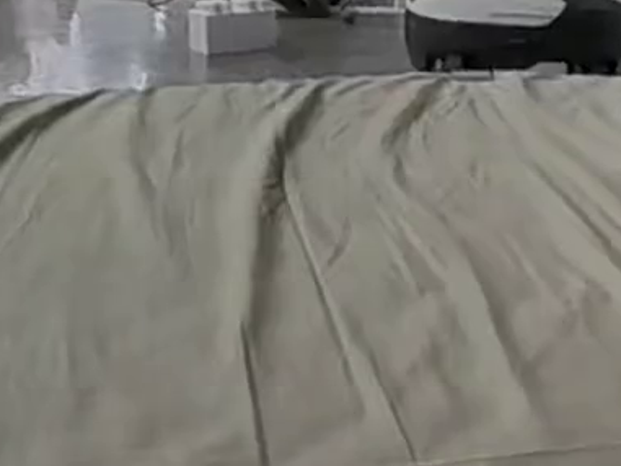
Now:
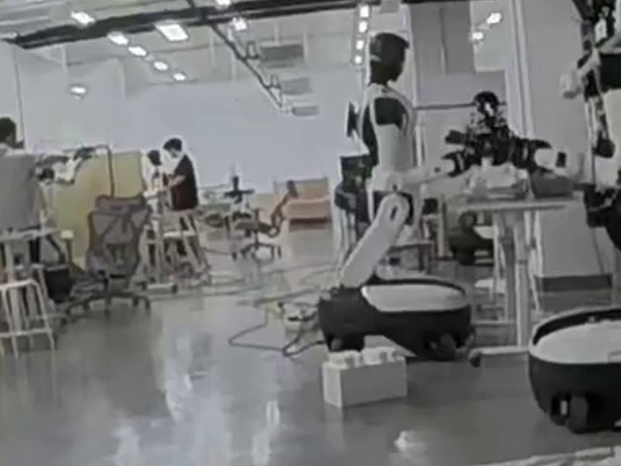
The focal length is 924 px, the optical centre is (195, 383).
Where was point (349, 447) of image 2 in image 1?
[213, 93]
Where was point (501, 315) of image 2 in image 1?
out of view
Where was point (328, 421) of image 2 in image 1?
[192, 67]
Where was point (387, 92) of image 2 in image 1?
out of view
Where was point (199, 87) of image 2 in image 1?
out of view
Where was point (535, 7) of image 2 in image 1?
out of view
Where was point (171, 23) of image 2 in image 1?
out of view
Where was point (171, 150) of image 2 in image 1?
out of view
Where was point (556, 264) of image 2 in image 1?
out of view
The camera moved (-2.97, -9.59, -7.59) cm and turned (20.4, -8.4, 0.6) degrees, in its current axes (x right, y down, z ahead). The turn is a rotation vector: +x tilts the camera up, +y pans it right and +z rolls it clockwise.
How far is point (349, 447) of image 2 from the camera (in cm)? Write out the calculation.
Match in image 1: (213, 93)
Lens distortion: too large to triangulate
Estimated depth ≈ 314.3 cm
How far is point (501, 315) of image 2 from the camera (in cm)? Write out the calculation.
Match in image 1: out of view, so can't triangulate
Estimated depth ≈ 484.2 cm
